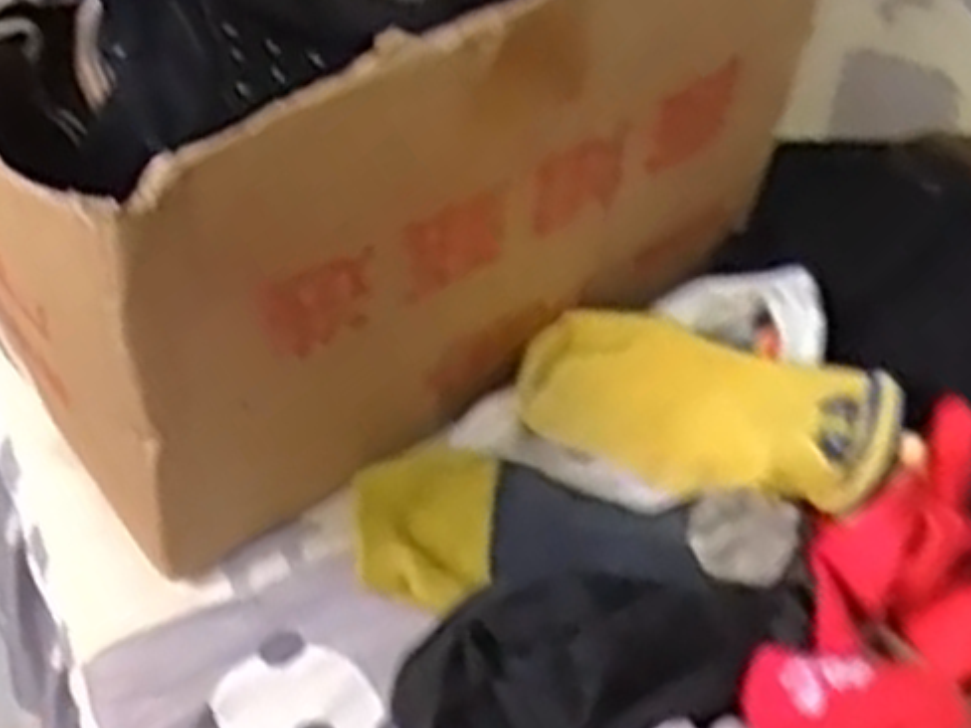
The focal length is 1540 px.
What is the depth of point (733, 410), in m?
0.562
